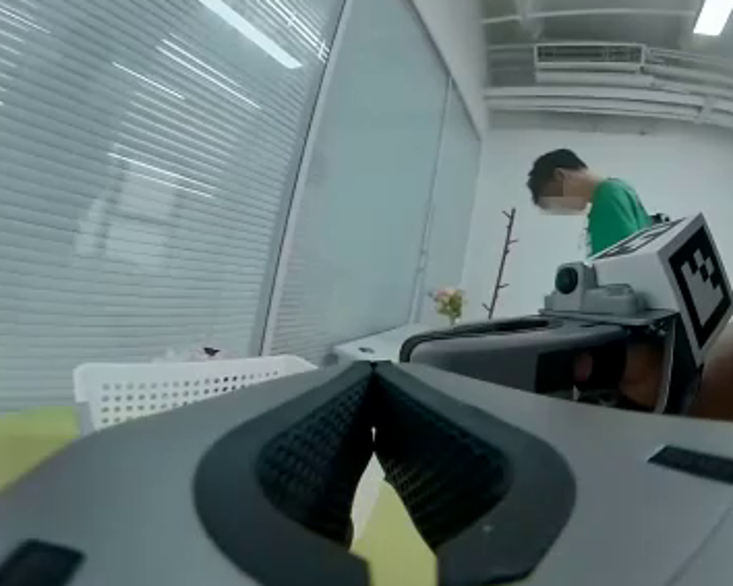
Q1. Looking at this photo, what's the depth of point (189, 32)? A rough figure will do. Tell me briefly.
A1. The camera is 0.5 meters from point (189, 32).

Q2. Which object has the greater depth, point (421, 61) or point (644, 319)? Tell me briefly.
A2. Point (421, 61) is deeper.

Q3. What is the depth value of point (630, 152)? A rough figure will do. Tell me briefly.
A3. It's roughly 2.1 meters from the lens.

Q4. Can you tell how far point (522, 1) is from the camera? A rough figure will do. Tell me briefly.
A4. 1.6 meters or so.

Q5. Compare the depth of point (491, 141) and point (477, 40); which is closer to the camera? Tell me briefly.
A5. That would be point (477, 40).

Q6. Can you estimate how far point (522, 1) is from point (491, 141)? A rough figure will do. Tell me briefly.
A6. About 1.3 meters, straight-line.

